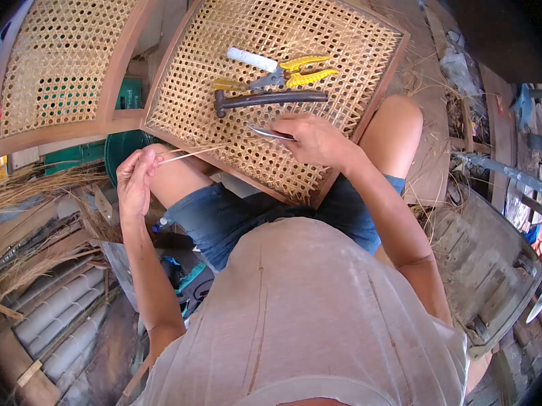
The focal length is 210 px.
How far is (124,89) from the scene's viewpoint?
2.479 feet

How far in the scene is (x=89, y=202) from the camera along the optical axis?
1.43 metres

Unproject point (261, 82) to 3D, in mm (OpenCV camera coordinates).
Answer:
(-15, -237, 360)

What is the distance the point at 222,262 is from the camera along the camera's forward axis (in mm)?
472

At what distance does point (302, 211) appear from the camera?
41.1 cm

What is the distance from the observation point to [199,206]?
0.44 meters

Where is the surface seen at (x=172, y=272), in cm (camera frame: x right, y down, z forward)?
(-39.7, 27.8, 73.9)

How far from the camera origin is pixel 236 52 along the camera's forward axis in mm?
322

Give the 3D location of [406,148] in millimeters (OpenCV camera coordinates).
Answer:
(248, -104, 313)

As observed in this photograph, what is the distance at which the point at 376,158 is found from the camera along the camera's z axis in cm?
34.8

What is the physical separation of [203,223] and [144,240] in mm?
155

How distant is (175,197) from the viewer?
1.493 feet

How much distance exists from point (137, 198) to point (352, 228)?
0.40 m

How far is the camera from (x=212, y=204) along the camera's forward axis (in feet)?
1.50

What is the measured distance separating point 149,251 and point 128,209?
8.8cm

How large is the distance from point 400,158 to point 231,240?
0.40 m
